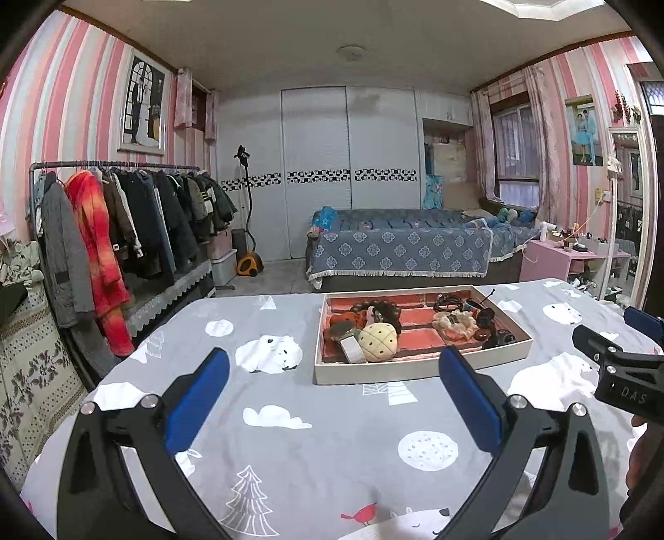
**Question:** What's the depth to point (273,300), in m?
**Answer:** About 0.573 m from the camera.

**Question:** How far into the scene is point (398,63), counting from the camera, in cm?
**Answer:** Roughly 239.3 cm.

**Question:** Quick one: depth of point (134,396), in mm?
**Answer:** The camera is 253 mm from point (134,396).

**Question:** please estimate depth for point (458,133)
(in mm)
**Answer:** 3333 mm from the camera.

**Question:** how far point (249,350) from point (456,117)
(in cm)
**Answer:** My estimate is 420.5 cm.

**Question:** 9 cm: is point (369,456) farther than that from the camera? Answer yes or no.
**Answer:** yes

